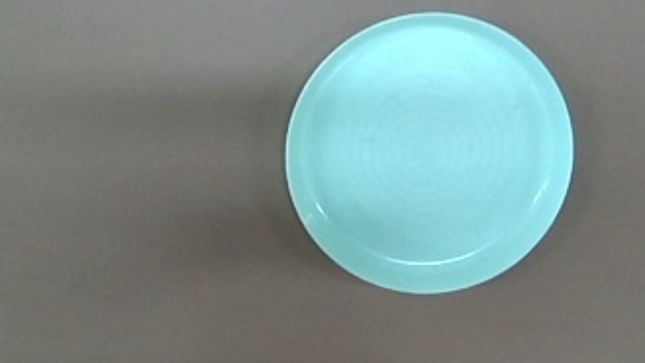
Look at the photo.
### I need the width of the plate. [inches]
About 7.2 inches.

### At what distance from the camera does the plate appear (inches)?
Estimated at 19.5 inches.

